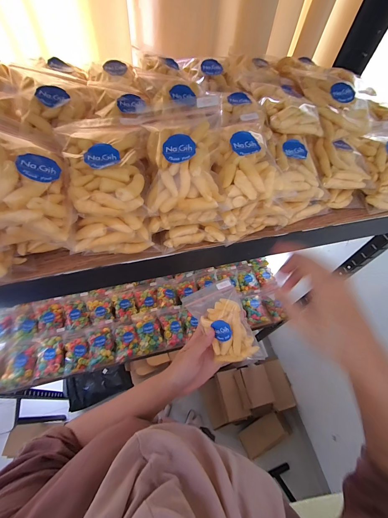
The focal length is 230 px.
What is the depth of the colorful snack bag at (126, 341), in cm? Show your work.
Edges: (124, 324), (126, 361)
Actual size ≈ 10.3 cm
Size in the image = sqrt((126 - 124)^2 + (361 - 324)^2) = 37 px
Distance from the camera = focal length * actual size / size in the image = 230 * 10.3 / 37 = 64.0 cm
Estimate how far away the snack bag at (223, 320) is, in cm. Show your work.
Edges: (205, 287), (239, 362)
Actual size ≈ 11.1 cm
Size in the image = sqrt((239 - 205)^2 + (362 - 287)^2) = 82 px
Distance from the camera = focal length * actual size / size in the image = 230 * 11.1 / 82 = 31.1 cm
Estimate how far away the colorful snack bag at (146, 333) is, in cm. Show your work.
Edges: (144, 312), (153, 353)
Actual size ≈ 11.9 cm
Size in the image = sqrt((153 - 144)^2 + (353 - 312)^2) = 42 px
Distance from the camera = focal length * actual size / size in the image = 230 * 11.9 / 42 = 65.2 cm
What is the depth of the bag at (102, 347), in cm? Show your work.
Edges: (100, 326), (101, 366)
Actual size ≈ 11.2 cm
Size in the image = sqrt((101 - 100)^2 + (366 - 326)^2) = 40 px
Distance from the camera = focal length * actual size / size in the image = 230 * 11.2 / 40 = 64.4 cm
